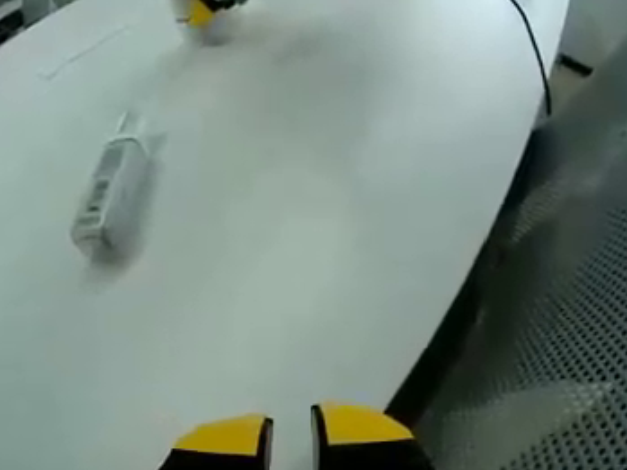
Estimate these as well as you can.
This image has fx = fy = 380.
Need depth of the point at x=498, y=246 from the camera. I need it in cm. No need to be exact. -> 20 centimetres
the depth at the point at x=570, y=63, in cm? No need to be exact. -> 184 centimetres
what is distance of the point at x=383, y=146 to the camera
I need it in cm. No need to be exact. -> 25 centimetres
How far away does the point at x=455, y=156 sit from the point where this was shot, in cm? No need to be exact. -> 24 centimetres
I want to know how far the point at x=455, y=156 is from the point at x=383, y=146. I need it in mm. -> 49 millimetres
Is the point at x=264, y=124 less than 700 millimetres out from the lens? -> Yes
